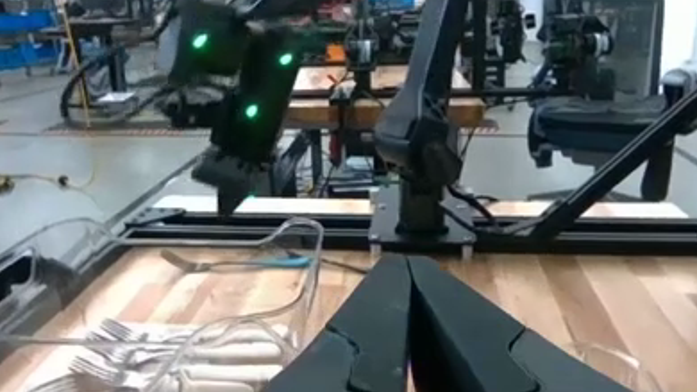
Determine whether the surface at (45, 160) is positioned at a distance of less than 7 m from the camera.
Yes

Determine whether the surface at (626, 25) is positioned at a distance of less than 2 m from the camera.
No

Determine whether the surface at (72, 244) is positioned at a distance of less than 0.8 m from the camera.
Yes

Determine whether the surface at (556, 122) is positioned at a distance of less than 2 m from the camera.
No

Determine whether the surface at (220, 294) is positioned at a distance of less than 1 m from the camera.
Yes

Determine whether the surface at (533, 124) is positioned at a distance of less than 6 m from the camera.
Yes

